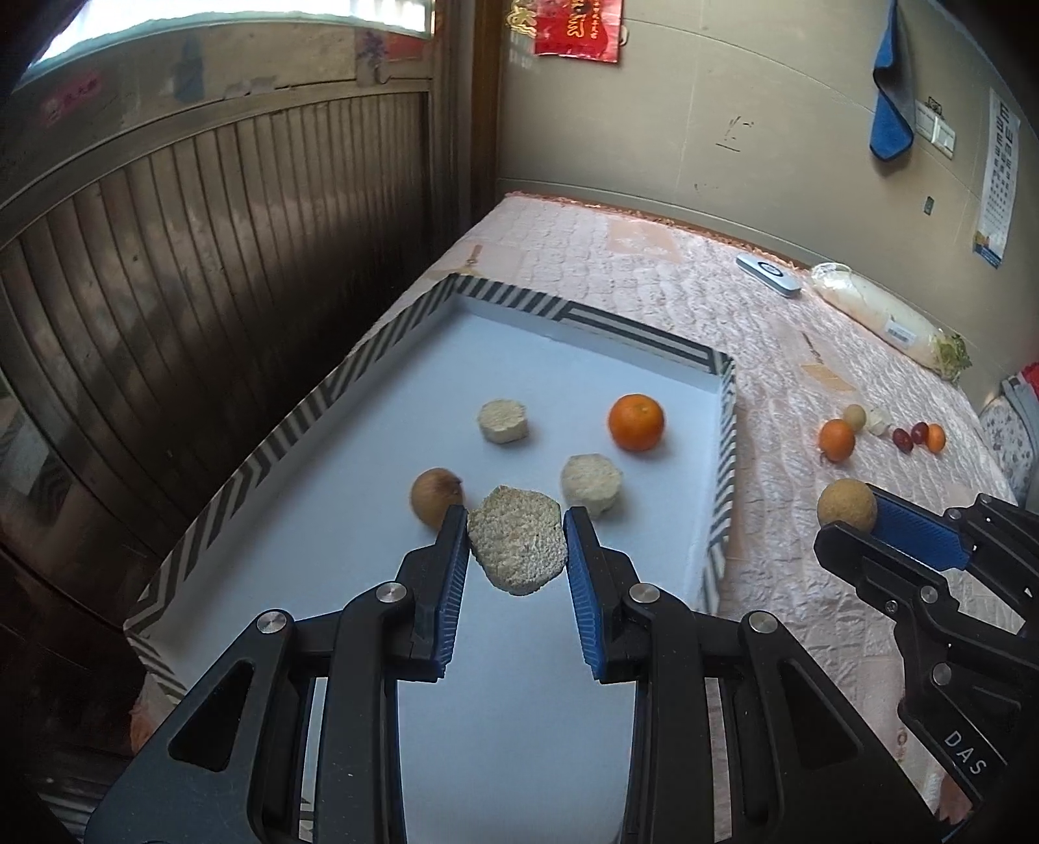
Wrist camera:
Q1. Seen from the camera, does the pale rough chunk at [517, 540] have to move closer or farther to get over to the orange at [636, 417]?
A1. farther

Q2. I'm curious, is the pale rough chunk narrower than 40 millimetres? Return a boolean.
A2. True

Q3. Which way does the orange at [636, 417] need to move relative to the camera to reach the tray at [517, 748], farther or closer?
A3. closer

Q4. I need the image direction: is the orange at [636, 417] up or down from the tray at [517, 748] in this shot?
A4. up

Q5. With the tray at [517, 748] as the fixed target, is the pale rough chunk moved down or up in the image?
A5. down

